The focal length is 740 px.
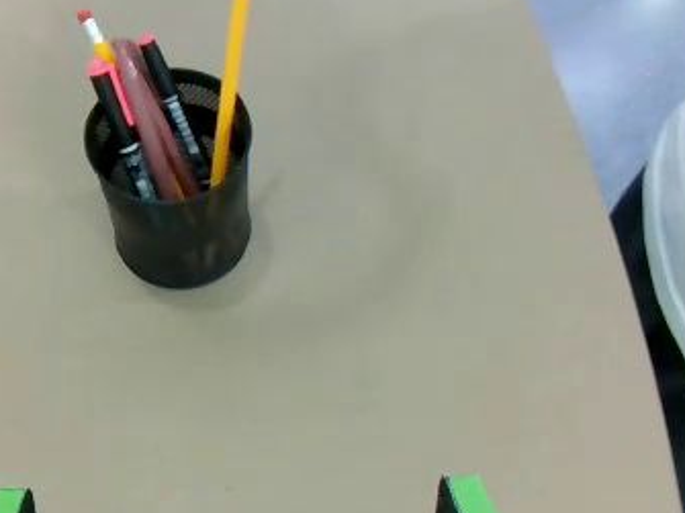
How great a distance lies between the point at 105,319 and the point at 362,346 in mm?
148

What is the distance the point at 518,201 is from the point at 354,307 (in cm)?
13.5

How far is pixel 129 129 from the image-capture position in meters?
0.363

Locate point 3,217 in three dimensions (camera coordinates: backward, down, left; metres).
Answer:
(-0.428, -0.026, 0.210)

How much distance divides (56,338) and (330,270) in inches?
6.48

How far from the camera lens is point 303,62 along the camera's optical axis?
1.674 feet

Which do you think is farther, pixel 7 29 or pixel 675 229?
pixel 675 229

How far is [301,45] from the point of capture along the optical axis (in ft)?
1.698

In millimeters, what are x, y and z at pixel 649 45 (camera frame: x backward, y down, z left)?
(-1993, -608, -907)

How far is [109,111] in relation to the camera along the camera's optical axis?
0.351 meters

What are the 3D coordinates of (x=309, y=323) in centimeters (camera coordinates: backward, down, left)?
(-42.2, 3.8, 1.8)

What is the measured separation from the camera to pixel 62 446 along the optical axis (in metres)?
0.371

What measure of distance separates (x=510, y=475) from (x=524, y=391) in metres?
0.050

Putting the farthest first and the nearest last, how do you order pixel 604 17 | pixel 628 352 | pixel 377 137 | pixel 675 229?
pixel 604 17 → pixel 675 229 → pixel 377 137 → pixel 628 352

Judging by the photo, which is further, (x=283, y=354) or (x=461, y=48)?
(x=461, y=48)

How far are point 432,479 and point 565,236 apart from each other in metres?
0.183

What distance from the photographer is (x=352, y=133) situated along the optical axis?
0.486m

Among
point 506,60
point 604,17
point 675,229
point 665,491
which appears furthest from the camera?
point 604,17

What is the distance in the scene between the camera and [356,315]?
1.404 ft

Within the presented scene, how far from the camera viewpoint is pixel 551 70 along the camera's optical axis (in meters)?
0.536

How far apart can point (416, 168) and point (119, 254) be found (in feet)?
0.642

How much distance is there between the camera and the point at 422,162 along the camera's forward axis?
1.583 feet

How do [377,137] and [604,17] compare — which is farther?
[604,17]
